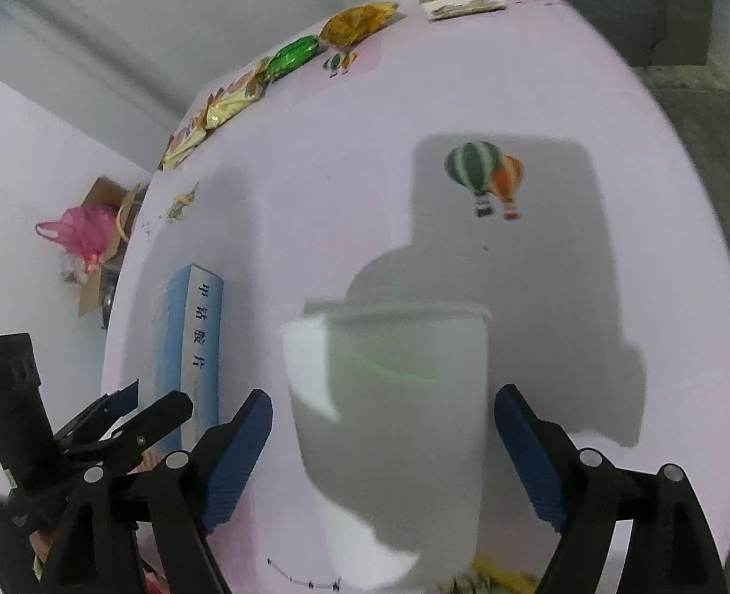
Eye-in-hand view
Input: What's the distance from my viewpoint to the spot at (112, 191)?
Options: 37.6 inches | 8.6 inches | 18.0 inches
Output: 37.6 inches
Input: hey which is further back, the spot at (555, 477) or the spot at (121, 410)
Options: the spot at (555, 477) | the spot at (121, 410)
Output: the spot at (121, 410)
Input: Give me the depth of the spot at (318, 163).
Options: 8.5 inches | 14.8 inches
Output: 8.5 inches
Input: What depth does the camera see the spot at (204, 425) at?
Options: 10.4 inches | 15.0 inches | 7.1 inches | 4.9 inches
Output: 7.1 inches
Input: Farther one, the spot at (371, 254) or the spot at (351, 50)?
Options: the spot at (371, 254) | the spot at (351, 50)
Output: the spot at (351, 50)
Input: What's the length of the vector from the spot at (112, 191) to the spot at (555, 477)?
Options: 56.9 inches | 109.9 inches
Output: 56.9 inches
